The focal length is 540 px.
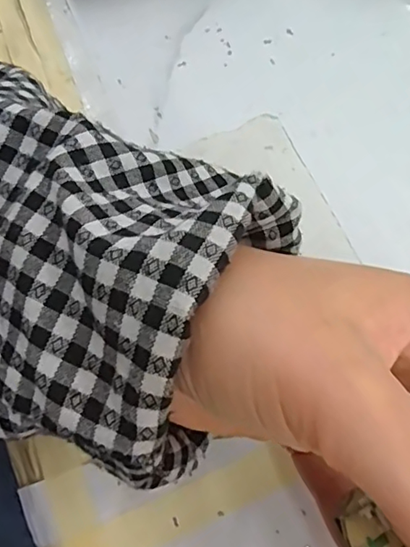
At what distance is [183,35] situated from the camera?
264 mm

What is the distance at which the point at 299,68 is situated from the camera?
0.851 feet

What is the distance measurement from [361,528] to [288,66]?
0.207 m

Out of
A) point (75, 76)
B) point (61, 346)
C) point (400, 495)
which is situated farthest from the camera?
point (75, 76)

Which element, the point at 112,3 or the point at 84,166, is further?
the point at 112,3

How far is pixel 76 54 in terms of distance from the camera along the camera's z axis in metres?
0.258

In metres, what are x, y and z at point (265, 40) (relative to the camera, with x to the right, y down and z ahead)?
(0.030, -0.119, 0.264)

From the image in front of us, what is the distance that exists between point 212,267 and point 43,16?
0.208 metres

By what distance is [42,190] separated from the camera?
14.4cm

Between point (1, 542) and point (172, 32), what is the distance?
0.282m

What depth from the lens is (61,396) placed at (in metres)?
0.134

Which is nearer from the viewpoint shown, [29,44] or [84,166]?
[84,166]

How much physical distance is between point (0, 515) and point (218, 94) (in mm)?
252

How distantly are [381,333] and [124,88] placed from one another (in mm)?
177

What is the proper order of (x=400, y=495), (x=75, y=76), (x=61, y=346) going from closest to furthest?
(x=400, y=495), (x=61, y=346), (x=75, y=76)

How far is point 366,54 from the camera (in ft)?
0.859

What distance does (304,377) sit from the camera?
115 mm

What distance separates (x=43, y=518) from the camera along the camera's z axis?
20.7 cm

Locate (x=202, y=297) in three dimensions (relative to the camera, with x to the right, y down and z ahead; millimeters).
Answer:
(-1, 5, 123)

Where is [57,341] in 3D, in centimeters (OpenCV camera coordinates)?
(-3.7, 1.6, 13.5)

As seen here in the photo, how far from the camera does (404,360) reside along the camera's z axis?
0.503ft

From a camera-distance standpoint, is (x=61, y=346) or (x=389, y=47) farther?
(x=389, y=47)
